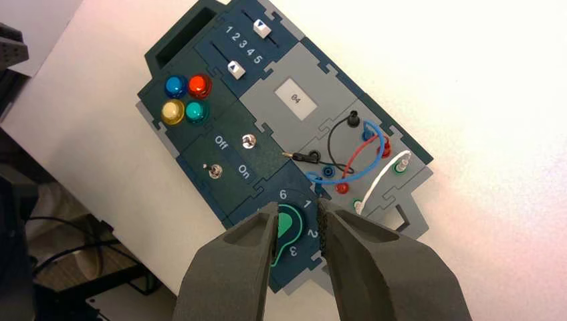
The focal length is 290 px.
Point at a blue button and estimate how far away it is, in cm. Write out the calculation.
Location: (176, 83)
Edges: (175, 75), (175, 97)
Span in pixels = 97 - 75 = 22 px
Actual span: about 2.8 cm
Depth = focal length * actual span / span in pixels = 290 * 2.8 / 22 = 36.9 cm
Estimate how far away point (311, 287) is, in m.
0.380
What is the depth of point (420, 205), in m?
0.360
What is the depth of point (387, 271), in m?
0.072
